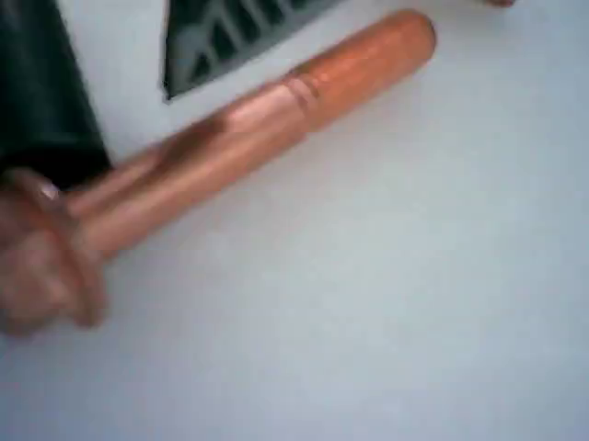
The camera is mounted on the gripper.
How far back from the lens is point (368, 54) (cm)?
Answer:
Estimated at 10.8cm.
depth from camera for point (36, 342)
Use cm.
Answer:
16.4cm.
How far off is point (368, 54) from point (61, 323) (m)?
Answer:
Roughly 0.149m in a straight line.
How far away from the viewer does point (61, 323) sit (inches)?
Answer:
I'd estimate 6.4in.
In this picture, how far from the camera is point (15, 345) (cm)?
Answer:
16.5cm.
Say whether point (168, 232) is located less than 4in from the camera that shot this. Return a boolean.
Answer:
false
